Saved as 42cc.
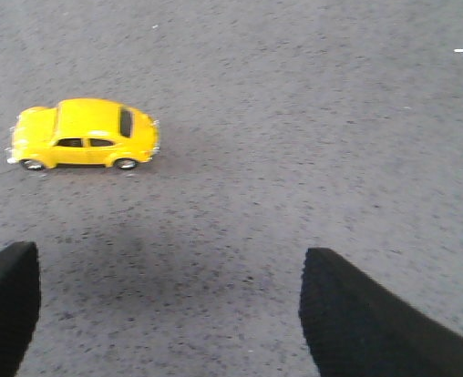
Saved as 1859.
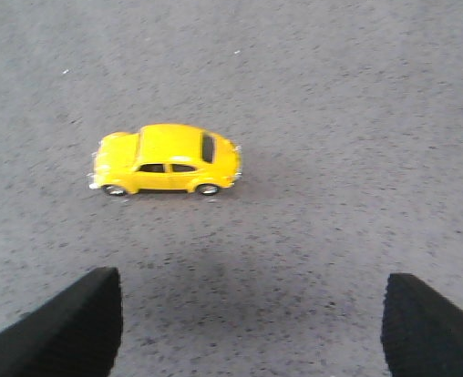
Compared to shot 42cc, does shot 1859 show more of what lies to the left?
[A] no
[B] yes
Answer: B
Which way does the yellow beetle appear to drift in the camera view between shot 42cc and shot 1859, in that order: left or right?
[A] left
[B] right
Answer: B
